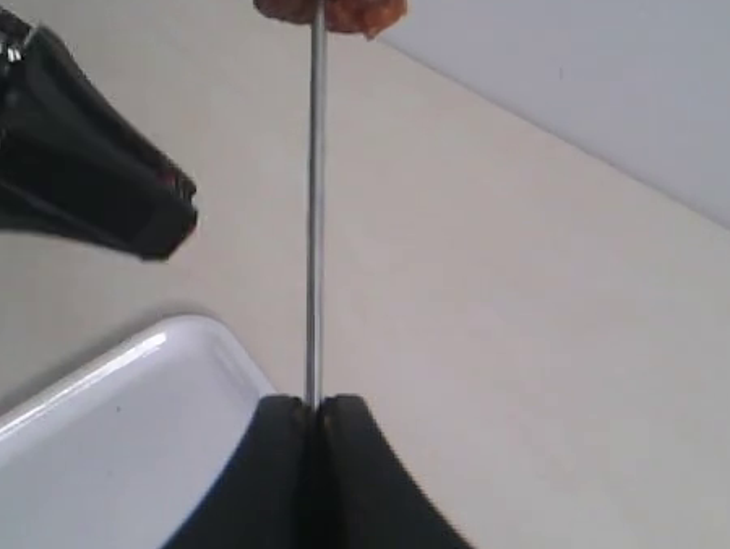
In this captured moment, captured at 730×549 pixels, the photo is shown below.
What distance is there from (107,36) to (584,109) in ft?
1.28

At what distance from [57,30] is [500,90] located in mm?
383

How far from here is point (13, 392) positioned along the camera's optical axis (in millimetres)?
403

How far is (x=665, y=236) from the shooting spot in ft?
1.36

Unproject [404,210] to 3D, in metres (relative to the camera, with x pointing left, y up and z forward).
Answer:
(-0.022, 0.036, 0.452)

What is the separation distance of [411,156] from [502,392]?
0.17m

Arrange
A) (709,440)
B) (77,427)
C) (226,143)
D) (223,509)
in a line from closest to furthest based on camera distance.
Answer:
(223,509) → (709,440) → (77,427) → (226,143)

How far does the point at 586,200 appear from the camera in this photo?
0.44 m

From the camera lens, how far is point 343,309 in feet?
1.35

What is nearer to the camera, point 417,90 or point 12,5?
point 417,90

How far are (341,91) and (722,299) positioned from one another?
0.888ft

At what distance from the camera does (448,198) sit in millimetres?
454

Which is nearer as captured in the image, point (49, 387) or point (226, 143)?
point (49, 387)

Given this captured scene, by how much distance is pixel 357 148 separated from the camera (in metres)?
0.49

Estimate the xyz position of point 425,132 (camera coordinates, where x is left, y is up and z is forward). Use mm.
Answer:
(-38, 88, 495)

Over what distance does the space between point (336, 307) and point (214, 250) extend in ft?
0.28

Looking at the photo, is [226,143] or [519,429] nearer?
[519,429]

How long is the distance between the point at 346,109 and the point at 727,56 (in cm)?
23.5

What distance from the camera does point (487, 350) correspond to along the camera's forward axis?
15.07 inches

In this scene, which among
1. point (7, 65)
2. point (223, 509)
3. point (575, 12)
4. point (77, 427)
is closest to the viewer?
point (223, 509)

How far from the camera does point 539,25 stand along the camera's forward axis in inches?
17.35

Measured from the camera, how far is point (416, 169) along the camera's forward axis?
1.555 feet

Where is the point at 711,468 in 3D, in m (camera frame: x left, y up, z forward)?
(-0.135, -0.076, 0.333)
